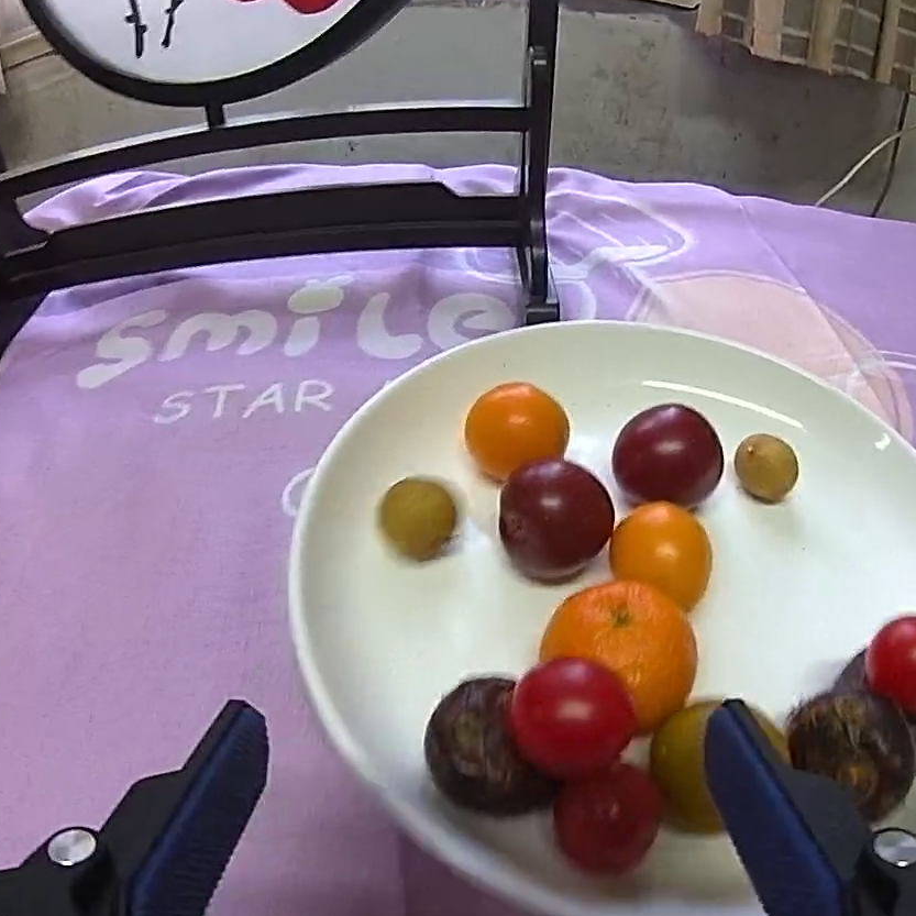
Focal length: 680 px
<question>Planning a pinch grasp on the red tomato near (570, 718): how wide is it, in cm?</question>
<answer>Around 2.9 centimeters across.</answer>
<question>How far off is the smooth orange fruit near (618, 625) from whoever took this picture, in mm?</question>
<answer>About 179 millimeters.</answer>
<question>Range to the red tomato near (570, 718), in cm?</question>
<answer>Maybe 15.1 centimeters.</answer>
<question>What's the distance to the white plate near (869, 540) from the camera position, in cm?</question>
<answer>Somewhere near 24.4 centimeters.</answer>
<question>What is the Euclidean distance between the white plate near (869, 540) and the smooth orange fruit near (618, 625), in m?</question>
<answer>Roughly 0.139 meters in a straight line.</answer>
